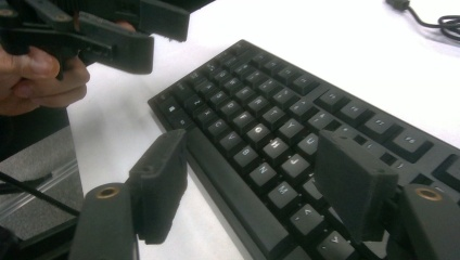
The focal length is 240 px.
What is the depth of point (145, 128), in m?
0.240
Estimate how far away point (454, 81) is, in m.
0.184
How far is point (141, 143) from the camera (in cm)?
22.8
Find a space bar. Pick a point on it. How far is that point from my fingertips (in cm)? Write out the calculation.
Where the fingertips would meet: at (248, 143), depth: about 11.2 cm
Space bar: at (269, 234), depth: about 12.9 cm
Ahead = object depth - fingertip depth = 12.9 - 11.2 = 1.7 cm
Right of the fingertips: about 1.3 cm
Down from the fingertips: about 5.1 cm
Total distance = sqrt(ahead^2 + right^2 + down^2) = sqrt(1.7^2 + 1.3^2 + 5.1^2) = 5.5 cm
